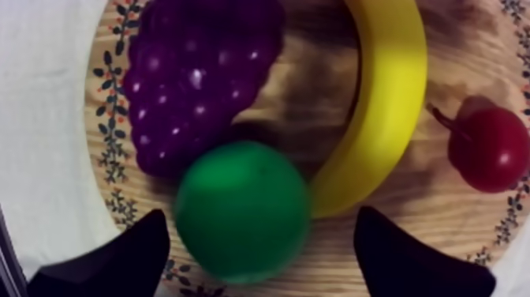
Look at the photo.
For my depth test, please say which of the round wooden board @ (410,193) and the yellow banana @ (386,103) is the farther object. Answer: the round wooden board
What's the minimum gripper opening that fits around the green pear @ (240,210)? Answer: 5.6 centimeters
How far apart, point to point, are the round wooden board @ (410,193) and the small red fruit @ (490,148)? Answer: 5.7 centimeters
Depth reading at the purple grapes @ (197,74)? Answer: 11.4 centimeters
